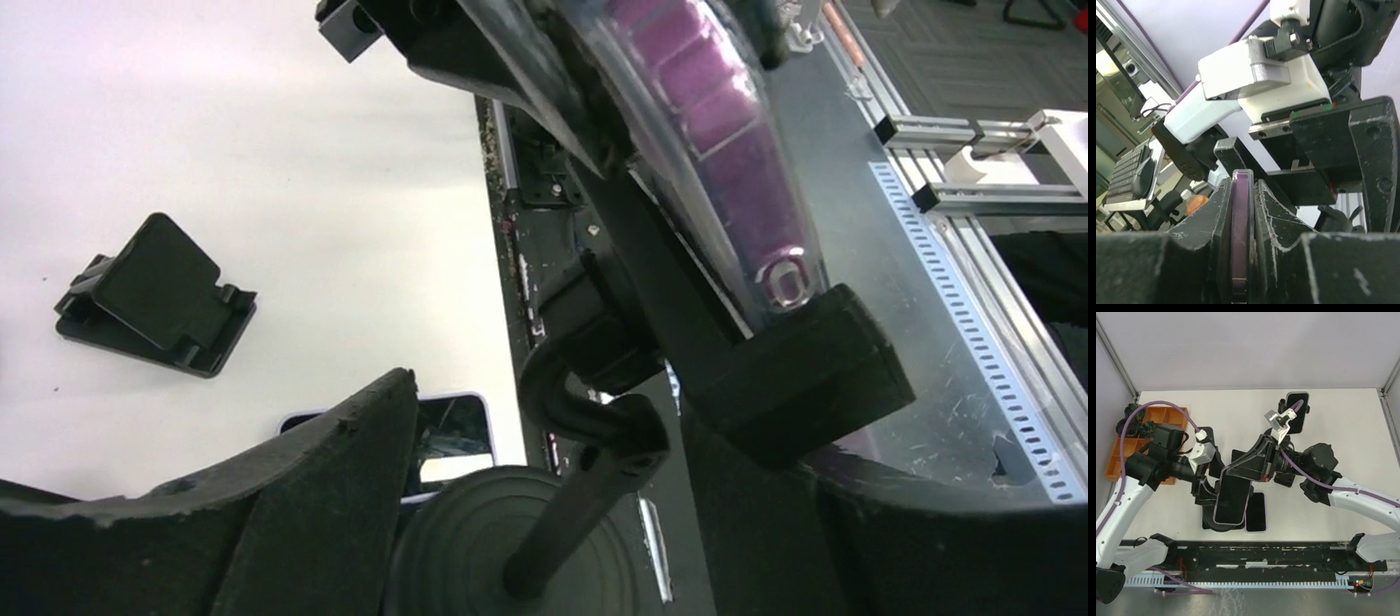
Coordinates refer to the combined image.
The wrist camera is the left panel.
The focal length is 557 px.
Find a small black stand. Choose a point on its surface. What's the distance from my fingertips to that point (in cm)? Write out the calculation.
Where the fingertips would meet: pixel (545, 378), depth ≈ 14.9 cm
Small black stand: pixel (154, 298), depth ≈ 35.0 cm
Ahead = object depth - fingertip depth = 35.0 - 14.9 = 20.1 cm
Right of the fingertips ≈ -25.2 cm
Down from the fingertips ≈ -2.6 cm
Total distance = √(ahead² + right² + down²) = √(20.1² + (-25.2)² + (-2.6)²) = 32.3 cm
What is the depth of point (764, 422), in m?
0.076
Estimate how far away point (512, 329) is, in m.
0.476
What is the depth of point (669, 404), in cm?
46.1
